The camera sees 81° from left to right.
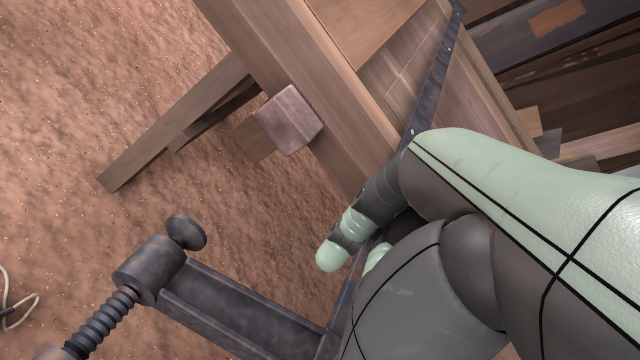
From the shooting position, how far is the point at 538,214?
0.247 feet

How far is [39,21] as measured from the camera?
0.909m

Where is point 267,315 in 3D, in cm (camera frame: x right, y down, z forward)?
(-3.1, 8.1, 22.2)

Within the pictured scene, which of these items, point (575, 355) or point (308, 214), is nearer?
point (575, 355)

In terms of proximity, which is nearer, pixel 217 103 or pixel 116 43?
pixel 217 103

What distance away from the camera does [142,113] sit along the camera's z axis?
1.012 meters

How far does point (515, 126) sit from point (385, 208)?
93.1 centimetres

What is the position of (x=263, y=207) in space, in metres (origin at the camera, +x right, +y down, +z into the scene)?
(-0.180, 0.088, 1.191)

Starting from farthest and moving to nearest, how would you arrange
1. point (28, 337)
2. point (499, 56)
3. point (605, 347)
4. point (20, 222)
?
point (499, 56), point (20, 222), point (28, 337), point (605, 347)

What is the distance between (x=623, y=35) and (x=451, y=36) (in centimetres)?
134.1

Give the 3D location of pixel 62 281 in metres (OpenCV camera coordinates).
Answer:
(-0.513, 0.202, 0.743)

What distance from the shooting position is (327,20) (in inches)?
16.90

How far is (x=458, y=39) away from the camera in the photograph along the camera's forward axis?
2.981 feet

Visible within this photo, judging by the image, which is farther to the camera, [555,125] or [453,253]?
[555,125]

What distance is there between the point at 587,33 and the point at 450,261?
6.627 ft

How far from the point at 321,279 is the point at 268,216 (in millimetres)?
282

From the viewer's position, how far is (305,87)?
1.130 ft

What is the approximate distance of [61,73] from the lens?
899 millimetres

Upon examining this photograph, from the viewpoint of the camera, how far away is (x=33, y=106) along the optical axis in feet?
2.714

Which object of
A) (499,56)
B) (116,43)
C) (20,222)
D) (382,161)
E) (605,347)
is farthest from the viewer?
(499,56)

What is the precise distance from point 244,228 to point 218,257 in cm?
12.8

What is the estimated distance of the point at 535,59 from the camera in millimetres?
1675

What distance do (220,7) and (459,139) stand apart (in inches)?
10.99
